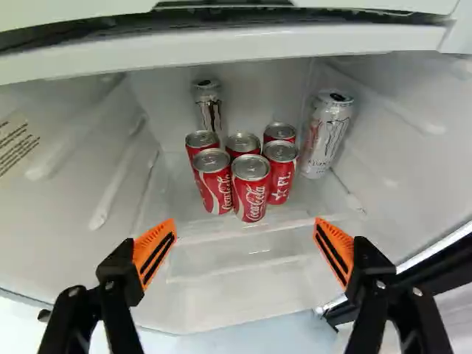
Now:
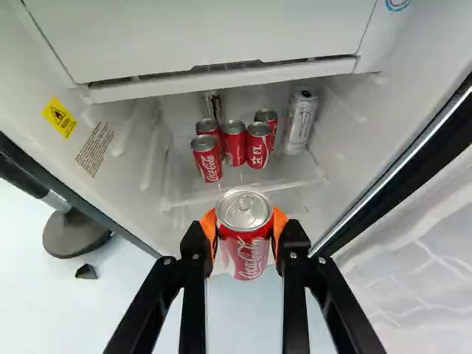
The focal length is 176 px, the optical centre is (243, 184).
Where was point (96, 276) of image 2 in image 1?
hidden
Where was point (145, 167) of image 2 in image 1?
[105, 194]
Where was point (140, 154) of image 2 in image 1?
[97, 175]
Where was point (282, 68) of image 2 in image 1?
[330, 26]
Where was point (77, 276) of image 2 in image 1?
[39, 318]
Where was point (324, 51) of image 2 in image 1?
[406, 1]
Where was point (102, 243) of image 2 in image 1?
hidden
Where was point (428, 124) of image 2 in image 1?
out of view
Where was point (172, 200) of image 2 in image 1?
hidden
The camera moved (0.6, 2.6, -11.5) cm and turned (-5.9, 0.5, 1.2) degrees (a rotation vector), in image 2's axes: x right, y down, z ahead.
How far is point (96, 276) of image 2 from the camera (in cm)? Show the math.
Match in image 1: hidden, so can't triangulate
Depth by eye ≈ 66.1 cm
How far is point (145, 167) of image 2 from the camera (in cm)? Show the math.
Match in image 1: (105, 194)
Lens distortion: small
Corrected for the turn = (105, 194) rotated by (5.9, -0.5, -1.2) degrees = (103, 179)
Parallax in x = 103 - 145 = -42 px
Pixels from centre = 103 - 243 = -140 px
Depth = (focal length × move right - pixels from centre × move ahead) / parallax = (176 × 0.6 - (-140) × (-11.5)) / (-42) = (105.6 - 1610) / (-42) = -1504.4 / (-42) = 35.8 cm
